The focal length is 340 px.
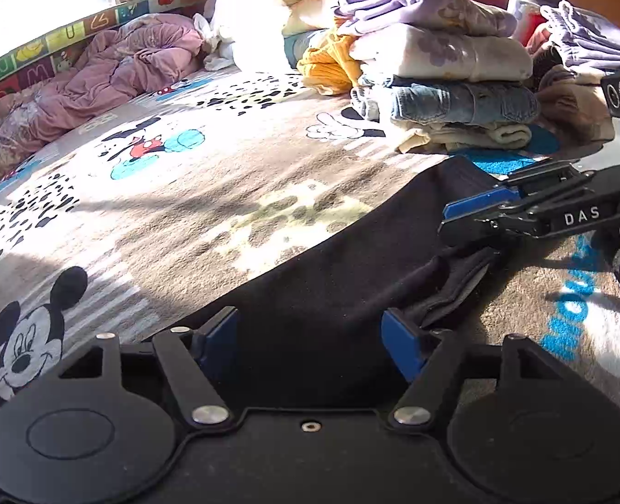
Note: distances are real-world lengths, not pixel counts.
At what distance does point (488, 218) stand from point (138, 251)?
32.8 centimetres

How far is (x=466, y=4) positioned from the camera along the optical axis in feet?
1.053

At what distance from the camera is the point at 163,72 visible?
103.5 cm

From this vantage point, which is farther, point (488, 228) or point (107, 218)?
point (107, 218)

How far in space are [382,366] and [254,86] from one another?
2.569ft

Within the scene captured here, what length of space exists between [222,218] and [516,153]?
38.6cm

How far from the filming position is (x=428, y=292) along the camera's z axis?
0.234 meters

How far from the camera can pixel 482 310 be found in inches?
8.95

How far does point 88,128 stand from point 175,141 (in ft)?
1.823

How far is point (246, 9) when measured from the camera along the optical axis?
86.5cm

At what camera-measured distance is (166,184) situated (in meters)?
0.441

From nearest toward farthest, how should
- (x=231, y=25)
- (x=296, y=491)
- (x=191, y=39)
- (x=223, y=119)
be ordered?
(x=296, y=491)
(x=223, y=119)
(x=231, y=25)
(x=191, y=39)

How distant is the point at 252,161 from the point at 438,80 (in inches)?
10.70

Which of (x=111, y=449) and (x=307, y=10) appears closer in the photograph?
(x=111, y=449)

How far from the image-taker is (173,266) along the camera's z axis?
31.0 centimetres

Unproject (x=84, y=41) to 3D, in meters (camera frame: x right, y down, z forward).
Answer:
(-1.002, -0.913, 1.044)

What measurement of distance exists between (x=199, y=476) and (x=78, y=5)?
5.954ft

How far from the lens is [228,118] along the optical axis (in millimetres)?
625

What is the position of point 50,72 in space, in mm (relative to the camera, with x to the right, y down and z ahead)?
(-1138, -764, 1010)

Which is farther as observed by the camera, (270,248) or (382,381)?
(270,248)

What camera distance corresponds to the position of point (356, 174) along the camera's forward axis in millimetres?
389

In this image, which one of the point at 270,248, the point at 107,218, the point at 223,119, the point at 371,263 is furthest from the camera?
the point at 223,119

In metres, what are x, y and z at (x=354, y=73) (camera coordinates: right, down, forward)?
(0.073, -0.292, 0.504)
